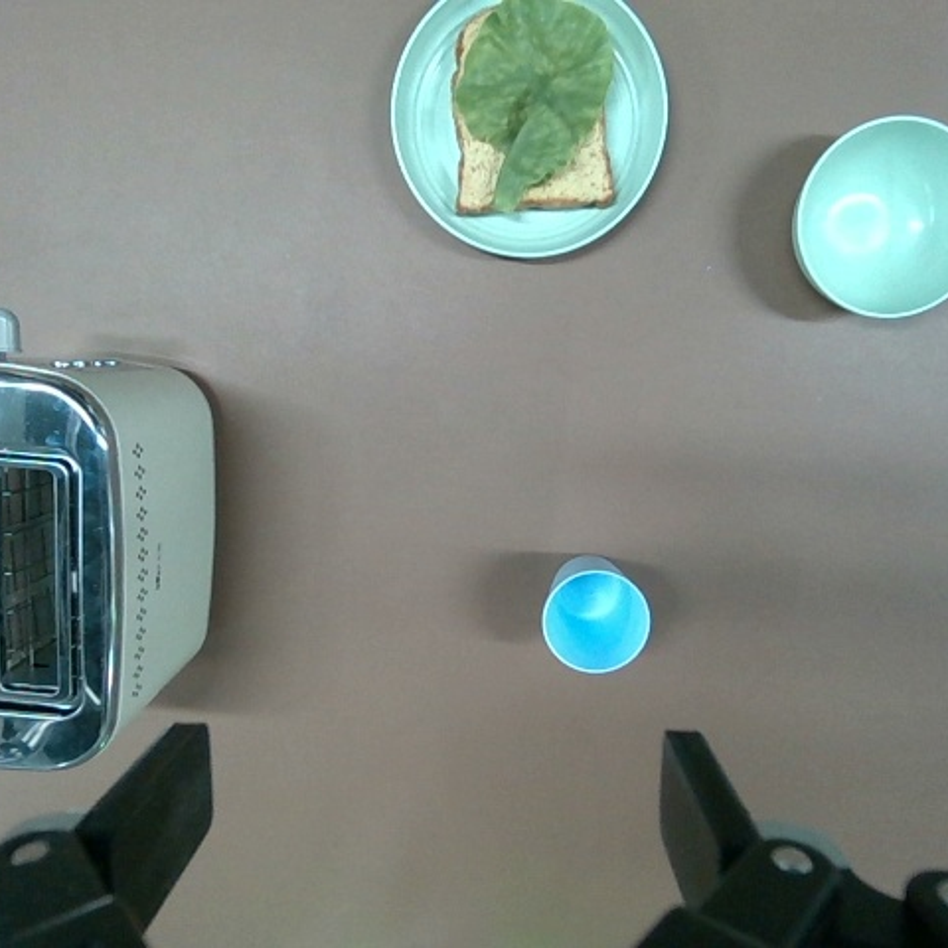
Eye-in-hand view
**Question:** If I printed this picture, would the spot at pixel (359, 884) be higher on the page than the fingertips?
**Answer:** No.

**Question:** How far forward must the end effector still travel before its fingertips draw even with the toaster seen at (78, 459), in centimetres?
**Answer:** 27.9 cm.

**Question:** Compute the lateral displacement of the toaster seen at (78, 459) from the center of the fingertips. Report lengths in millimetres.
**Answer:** It comes to 225 mm to the left.

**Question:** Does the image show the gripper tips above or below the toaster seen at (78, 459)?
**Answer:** In the image, the gripper tips are below the toaster seen at (78, 459).

